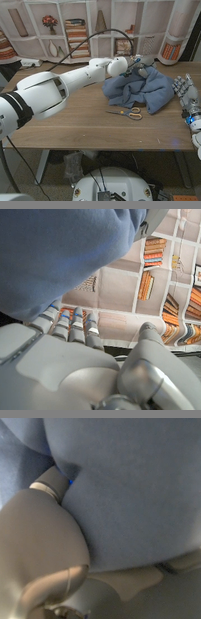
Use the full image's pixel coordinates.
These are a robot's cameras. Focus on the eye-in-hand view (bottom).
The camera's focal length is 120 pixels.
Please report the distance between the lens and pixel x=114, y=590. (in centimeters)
5.9cm
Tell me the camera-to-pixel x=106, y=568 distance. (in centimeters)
6.6cm
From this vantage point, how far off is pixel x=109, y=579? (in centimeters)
6.3cm
